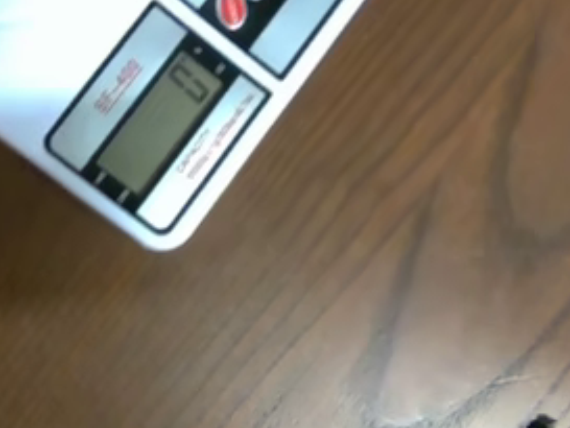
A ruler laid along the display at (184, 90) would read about 5 centimeters.
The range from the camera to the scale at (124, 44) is 24 centimeters.
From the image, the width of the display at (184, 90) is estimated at 2 centimeters.
